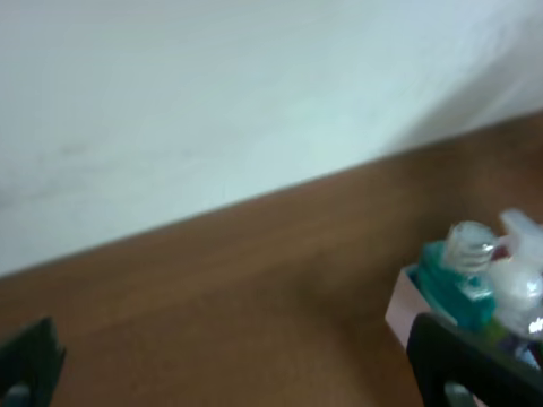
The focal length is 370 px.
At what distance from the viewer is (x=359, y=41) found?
1.731ft

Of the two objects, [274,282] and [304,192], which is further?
[304,192]

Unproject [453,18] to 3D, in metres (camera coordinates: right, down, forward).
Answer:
(0.268, -0.275, 0.567)

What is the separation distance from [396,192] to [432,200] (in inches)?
2.19

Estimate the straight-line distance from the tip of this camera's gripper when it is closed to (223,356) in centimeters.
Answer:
36.2

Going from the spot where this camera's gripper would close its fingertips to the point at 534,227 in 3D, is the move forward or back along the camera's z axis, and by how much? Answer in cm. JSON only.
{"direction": "forward", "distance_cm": 23.2}

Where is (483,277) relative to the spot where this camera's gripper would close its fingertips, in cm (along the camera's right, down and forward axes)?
(18.6, 2.8, 22.7)

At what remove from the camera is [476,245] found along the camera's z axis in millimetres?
304

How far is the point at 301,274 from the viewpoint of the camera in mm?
511

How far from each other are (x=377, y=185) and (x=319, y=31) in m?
0.279

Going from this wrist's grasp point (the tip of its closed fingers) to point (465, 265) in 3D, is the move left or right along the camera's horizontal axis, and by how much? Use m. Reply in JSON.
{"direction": "right", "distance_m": 0.169}

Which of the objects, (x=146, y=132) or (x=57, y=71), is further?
(x=146, y=132)

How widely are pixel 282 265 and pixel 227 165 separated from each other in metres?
0.171

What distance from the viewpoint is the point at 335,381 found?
1.302 feet

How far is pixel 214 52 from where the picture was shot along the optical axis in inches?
17.93

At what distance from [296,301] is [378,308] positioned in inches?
3.92

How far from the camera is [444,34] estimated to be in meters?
0.577

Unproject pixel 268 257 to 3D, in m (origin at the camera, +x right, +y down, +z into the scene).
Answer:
(-0.005, 0.078, 0.538)

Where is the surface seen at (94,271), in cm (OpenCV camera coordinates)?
(-26.8, 10.4, 53.2)

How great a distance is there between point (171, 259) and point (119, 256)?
0.088 metres

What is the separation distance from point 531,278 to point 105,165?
1.581 ft

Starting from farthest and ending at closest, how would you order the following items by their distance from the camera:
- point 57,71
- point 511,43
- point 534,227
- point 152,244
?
point 511,43 > point 152,244 > point 57,71 > point 534,227

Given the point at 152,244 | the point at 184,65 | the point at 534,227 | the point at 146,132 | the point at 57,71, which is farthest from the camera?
the point at 152,244

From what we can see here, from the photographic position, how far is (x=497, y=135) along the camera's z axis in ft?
2.461

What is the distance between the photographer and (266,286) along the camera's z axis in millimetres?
498

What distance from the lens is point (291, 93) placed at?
533mm

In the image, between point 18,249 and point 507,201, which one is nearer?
point 18,249
